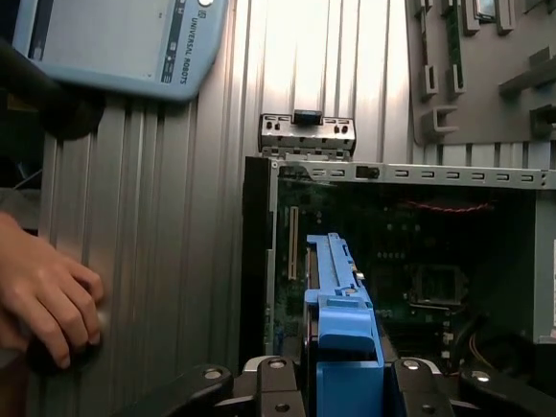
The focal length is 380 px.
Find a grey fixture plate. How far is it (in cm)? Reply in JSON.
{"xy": [489, 53], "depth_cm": 49.5}
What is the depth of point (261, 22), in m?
0.48
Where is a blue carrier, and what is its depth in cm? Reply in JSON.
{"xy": [335, 307], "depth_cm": 12.6}
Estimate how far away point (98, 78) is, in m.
0.43
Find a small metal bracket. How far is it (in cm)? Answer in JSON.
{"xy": [307, 131], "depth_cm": 35.1}
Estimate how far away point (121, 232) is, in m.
0.46
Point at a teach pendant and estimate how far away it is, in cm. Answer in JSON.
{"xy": [116, 24], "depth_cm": 43.9}
